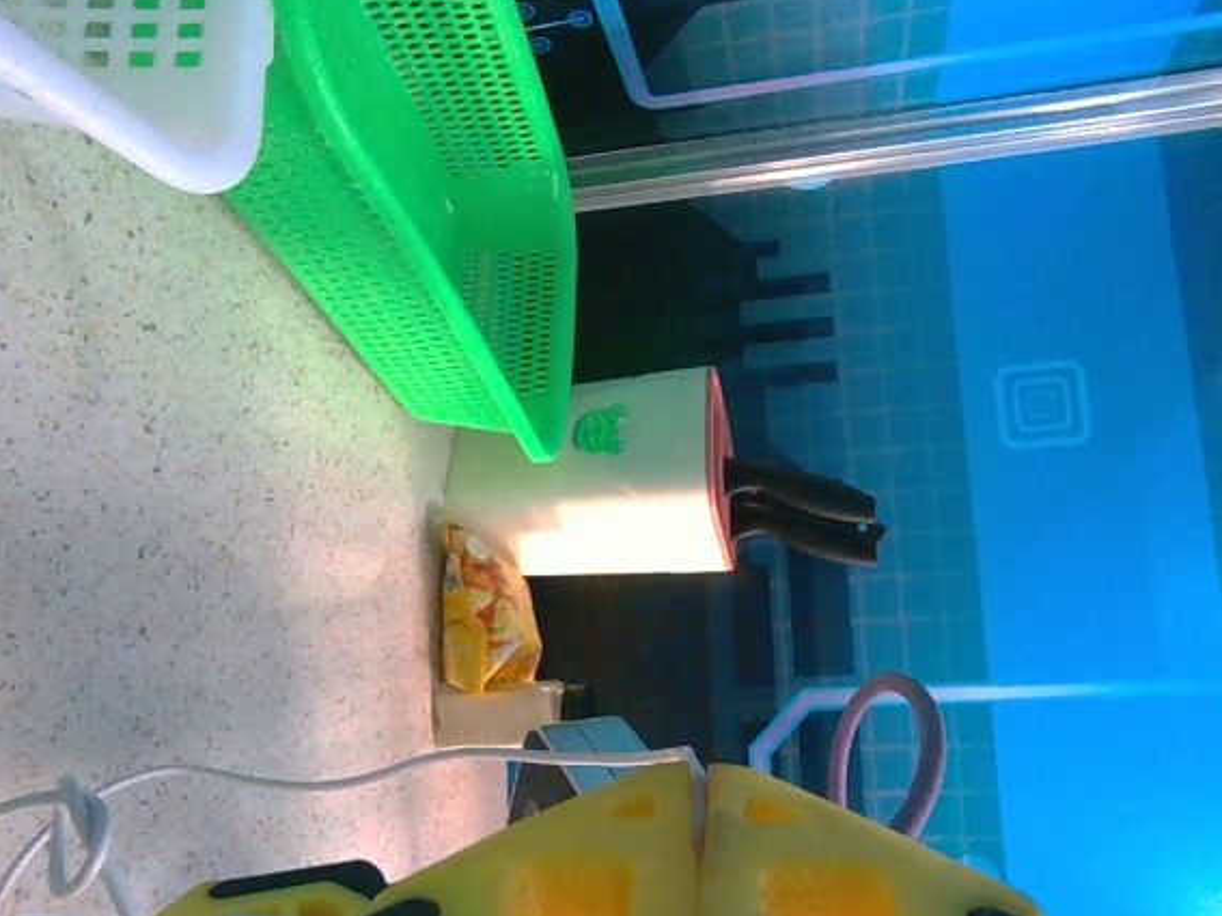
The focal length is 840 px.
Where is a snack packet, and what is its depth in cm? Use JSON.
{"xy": [494, 645], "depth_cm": 57.2}
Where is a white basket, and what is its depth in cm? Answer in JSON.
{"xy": [158, 70], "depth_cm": 25.9}
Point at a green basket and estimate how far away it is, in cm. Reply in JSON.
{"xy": [475, 246], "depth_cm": 66.1}
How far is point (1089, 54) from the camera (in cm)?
69.0
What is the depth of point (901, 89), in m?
0.726
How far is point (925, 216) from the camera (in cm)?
77.0
